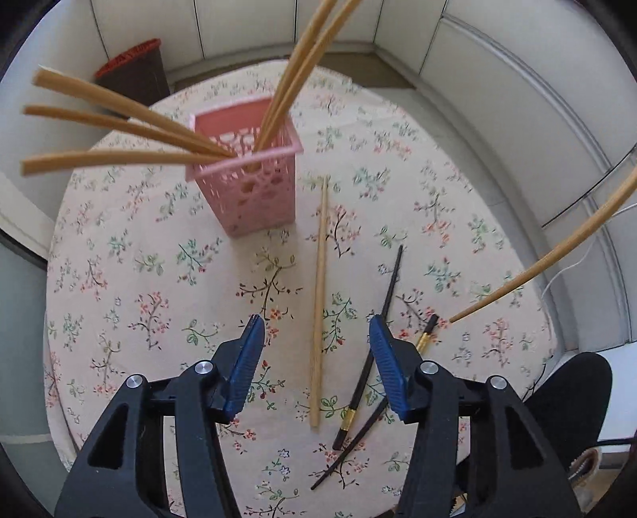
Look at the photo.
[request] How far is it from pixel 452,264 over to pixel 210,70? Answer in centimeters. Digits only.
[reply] 120
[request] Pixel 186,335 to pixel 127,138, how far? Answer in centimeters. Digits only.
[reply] 34
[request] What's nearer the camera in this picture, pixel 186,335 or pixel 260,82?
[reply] pixel 186,335
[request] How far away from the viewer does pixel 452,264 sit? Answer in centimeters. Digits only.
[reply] 24
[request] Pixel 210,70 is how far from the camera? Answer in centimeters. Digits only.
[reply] 78
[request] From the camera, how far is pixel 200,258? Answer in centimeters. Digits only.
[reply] 22
